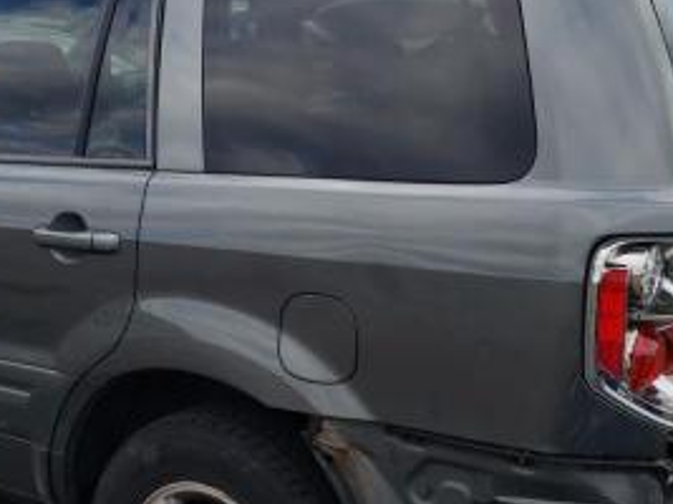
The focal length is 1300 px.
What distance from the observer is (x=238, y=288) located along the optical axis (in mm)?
2706

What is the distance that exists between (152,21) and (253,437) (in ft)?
3.24

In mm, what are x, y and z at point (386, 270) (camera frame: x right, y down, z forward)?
(96, 37, 2507)

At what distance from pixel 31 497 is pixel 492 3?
5.65ft

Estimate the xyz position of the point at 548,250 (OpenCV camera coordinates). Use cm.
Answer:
(38, 0, 235)

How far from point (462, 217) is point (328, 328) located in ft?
1.18

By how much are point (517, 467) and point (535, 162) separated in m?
0.57

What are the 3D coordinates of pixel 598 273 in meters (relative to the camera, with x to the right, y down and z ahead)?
(0.46, 0.04, 2.31)

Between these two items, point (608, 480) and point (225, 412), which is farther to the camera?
point (225, 412)

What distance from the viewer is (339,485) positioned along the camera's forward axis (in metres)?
2.64

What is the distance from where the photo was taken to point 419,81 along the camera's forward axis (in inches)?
102

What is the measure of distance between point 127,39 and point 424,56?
0.81m

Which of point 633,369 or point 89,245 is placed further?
point 89,245

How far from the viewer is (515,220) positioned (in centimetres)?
239

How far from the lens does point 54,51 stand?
10.5ft

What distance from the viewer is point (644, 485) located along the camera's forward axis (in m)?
2.36

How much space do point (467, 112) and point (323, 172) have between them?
1.08ft

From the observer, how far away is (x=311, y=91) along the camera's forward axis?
272 cm

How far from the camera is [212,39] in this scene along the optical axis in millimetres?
2889

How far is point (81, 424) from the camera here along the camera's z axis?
3076 mm

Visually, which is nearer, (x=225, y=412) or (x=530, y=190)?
(x=530, y=190)
